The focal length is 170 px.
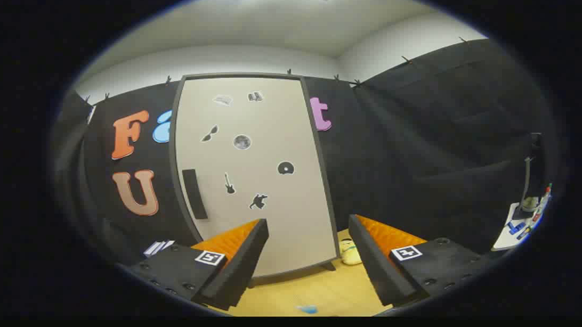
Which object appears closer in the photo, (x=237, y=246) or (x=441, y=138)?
(x=237, y=246)

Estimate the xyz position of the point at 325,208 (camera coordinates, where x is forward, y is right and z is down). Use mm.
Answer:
(502, 103, 156)

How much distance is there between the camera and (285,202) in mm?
455

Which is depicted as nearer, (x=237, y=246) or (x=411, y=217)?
(x=237, y=246)

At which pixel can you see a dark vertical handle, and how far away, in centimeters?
(194, 193), 34.1 centimeters

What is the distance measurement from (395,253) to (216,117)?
0.467m

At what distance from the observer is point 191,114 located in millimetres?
387

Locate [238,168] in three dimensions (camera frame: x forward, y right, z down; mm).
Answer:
(417, -129, 13)

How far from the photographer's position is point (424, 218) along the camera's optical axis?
0.786 metres

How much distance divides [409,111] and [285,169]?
36.47 inches

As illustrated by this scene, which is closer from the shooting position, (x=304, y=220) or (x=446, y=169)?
(x=304, y=220)

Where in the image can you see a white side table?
(523,223)

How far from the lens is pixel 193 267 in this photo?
65 millimetres

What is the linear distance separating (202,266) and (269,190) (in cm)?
37.4

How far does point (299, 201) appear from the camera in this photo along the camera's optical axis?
18.52 inches

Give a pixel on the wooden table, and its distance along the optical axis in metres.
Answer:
(328, 290), 0.475 metres

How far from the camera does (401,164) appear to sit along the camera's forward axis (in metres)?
0.956

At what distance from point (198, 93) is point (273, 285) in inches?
31.71

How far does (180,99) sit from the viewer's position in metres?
0.379

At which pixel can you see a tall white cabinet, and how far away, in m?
[251, 175], 0.427 m

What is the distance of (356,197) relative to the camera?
4.160ft
